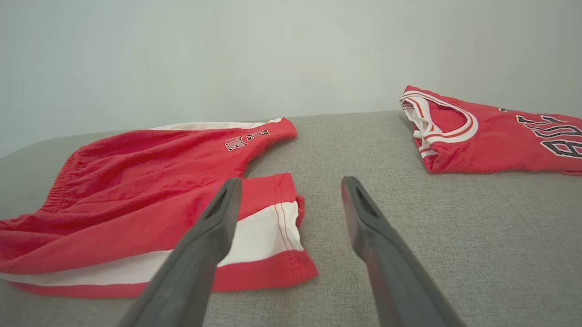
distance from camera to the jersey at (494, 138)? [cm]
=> approximately 27.8cm
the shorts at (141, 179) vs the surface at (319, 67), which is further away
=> the surface at (319, 67)
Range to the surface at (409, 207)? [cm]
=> approximately 23.2cm
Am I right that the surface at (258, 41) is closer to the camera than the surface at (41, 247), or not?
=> no
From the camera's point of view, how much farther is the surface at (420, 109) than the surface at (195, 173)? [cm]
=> approximately 6.3cm
